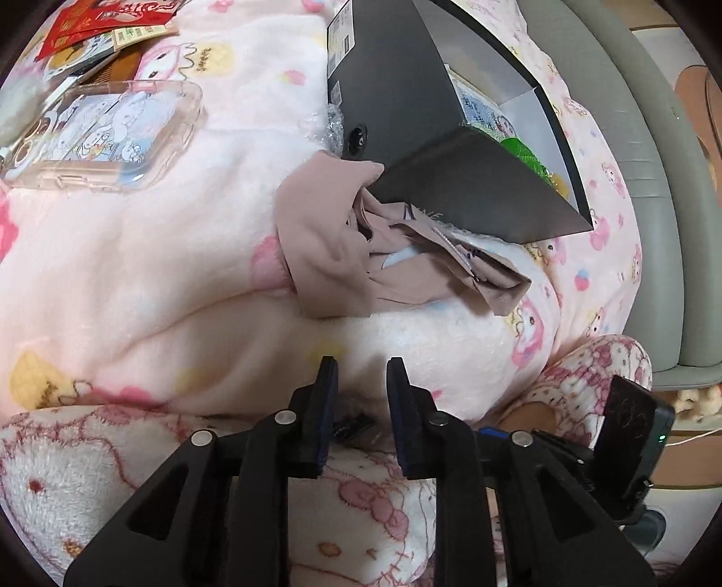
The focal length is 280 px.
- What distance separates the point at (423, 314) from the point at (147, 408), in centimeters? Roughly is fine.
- The distance from the point at (423, 314) to the point at (147, 408) is 16 centimetres.
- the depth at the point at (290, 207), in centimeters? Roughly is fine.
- From where the picture was taken, the point at (290, 207) is about 12 centimetres away.
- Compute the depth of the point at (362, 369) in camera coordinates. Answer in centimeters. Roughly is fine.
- The distance from the camera to the point at (362, 369) is 14 centimetres.
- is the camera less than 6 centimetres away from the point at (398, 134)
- No.
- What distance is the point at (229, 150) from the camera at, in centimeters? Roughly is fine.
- Relative to the camera, the point at (229, 150) sits at a depth of 11 centimetres.
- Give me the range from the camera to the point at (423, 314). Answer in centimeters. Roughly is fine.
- The estimated depth of the point at (423, 314) from the camera is 17 centimetres.
